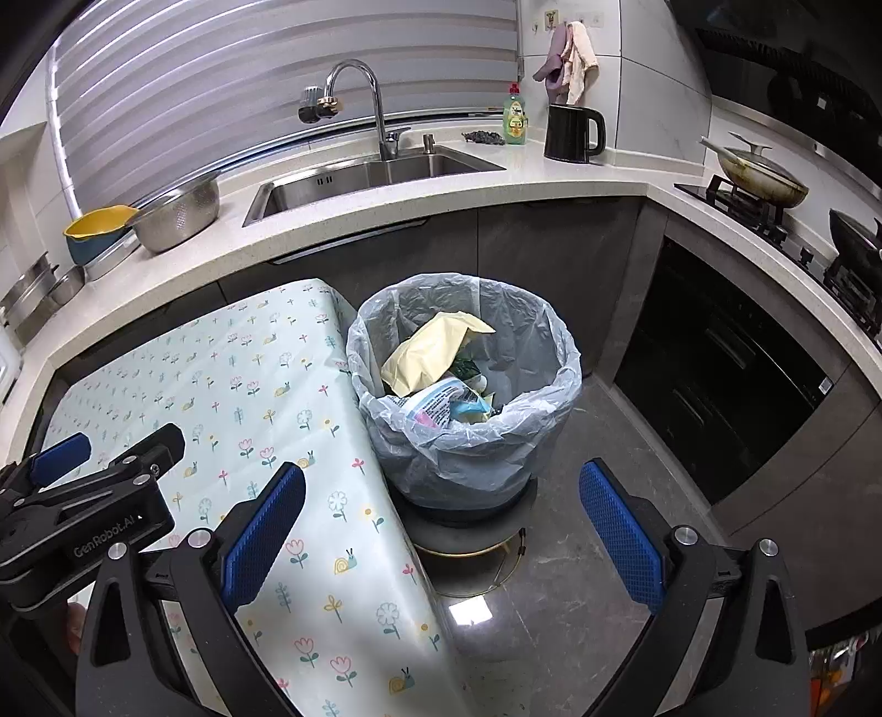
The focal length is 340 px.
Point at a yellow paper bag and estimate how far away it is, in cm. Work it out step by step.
Location: (427, 354)
Endpoints: (390, 386), (473, 316)
Size in the image = sqrt((473 - 390)**2 + (386 - 316)**2) = 109 px
True size ~ 13.1 cm
Depth = focal length * true size / size in the image = 340 * 13.1 / 109 = 40.9 cm
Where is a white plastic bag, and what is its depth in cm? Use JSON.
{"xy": [461, 466], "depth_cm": 30.4}
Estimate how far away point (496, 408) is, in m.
0.54
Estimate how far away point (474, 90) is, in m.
0.90
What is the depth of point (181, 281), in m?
0.45
